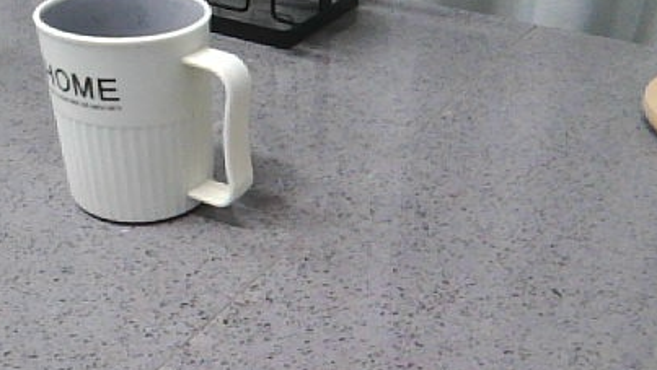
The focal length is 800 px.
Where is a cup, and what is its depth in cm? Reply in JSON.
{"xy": [131, 64], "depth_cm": 33.8}
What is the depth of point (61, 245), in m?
0.38
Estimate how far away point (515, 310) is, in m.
0.35
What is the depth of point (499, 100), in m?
0.53
